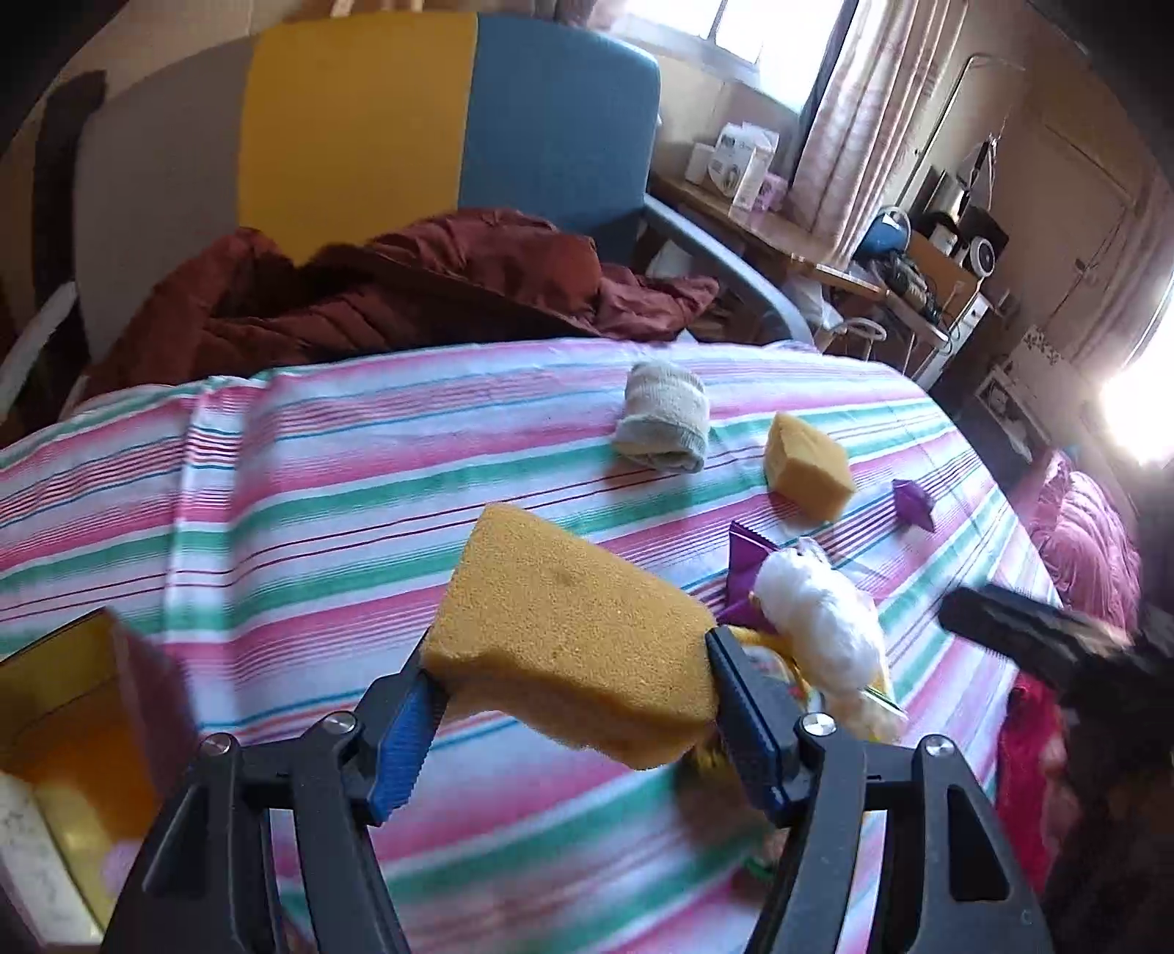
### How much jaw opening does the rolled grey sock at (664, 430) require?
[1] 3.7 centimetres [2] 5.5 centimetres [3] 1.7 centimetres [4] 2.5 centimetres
2

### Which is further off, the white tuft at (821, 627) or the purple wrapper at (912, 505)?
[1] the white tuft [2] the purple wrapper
2

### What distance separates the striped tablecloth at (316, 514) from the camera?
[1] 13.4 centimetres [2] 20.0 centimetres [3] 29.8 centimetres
2

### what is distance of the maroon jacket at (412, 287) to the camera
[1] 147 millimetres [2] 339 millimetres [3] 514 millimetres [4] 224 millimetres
2

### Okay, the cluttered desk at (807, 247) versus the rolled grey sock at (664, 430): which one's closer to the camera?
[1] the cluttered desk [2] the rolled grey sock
2

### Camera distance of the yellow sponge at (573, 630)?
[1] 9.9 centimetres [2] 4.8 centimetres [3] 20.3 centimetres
1

